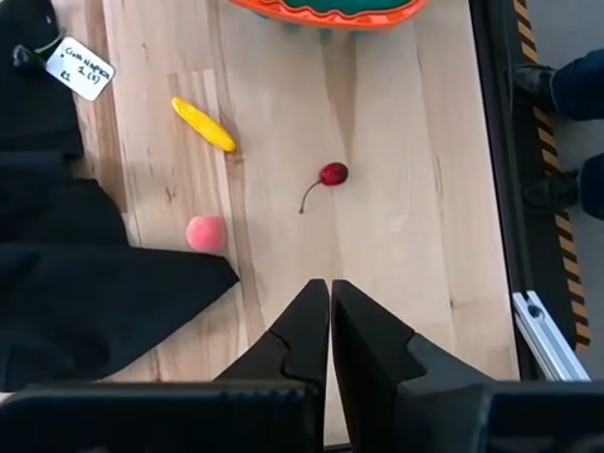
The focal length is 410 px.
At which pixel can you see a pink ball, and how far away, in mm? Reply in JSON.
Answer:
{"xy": [208, 233], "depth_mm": 329}

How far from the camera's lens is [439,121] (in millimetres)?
355

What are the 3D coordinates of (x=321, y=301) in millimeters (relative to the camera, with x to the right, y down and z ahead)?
(4, 17, 90)

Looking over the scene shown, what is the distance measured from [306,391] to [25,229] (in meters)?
0.377

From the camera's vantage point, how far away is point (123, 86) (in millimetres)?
350

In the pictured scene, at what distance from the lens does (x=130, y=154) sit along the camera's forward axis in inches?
13.76

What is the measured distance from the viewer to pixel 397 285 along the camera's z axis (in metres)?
0.353

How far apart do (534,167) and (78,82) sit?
3.978 feet

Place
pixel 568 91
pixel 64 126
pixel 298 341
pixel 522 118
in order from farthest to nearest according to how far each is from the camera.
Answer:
pixel 522 118 → pixel 568 91 → pixel 64 126 → pixel 298 341

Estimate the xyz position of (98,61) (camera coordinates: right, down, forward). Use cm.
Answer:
(-17.5, -14.2, 34.7)

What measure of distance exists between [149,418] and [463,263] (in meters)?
0.354

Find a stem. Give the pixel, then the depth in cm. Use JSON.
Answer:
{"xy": [311, 191], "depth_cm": 35.2}

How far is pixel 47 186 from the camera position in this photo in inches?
13.07

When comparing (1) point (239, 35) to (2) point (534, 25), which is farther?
(2) point (534, 25)

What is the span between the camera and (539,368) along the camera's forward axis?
353 millimetres

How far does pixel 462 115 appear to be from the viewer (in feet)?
1.164

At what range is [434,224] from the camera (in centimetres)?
35.4

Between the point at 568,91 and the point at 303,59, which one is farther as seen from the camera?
the point at 568,91

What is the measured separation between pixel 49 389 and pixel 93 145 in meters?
0.362
